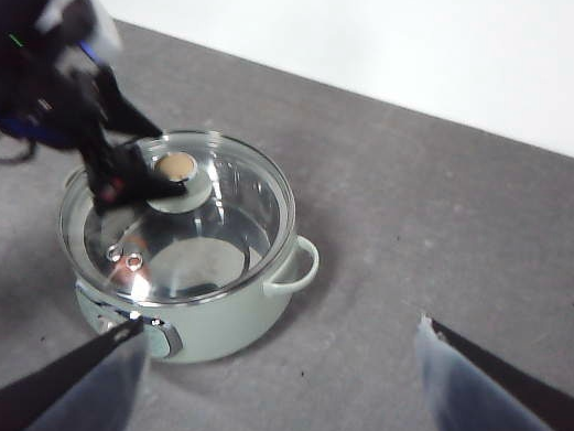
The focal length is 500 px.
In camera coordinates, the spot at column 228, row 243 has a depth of 62 cm.
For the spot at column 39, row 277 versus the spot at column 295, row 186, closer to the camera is the spot at column 39, row 277.
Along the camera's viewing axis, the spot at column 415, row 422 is 51 cm out.
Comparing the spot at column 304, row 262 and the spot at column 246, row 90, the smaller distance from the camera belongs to the spot at column 304, row 262.
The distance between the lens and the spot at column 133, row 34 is 101 cm.
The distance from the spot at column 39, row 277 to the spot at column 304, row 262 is 33 cm.
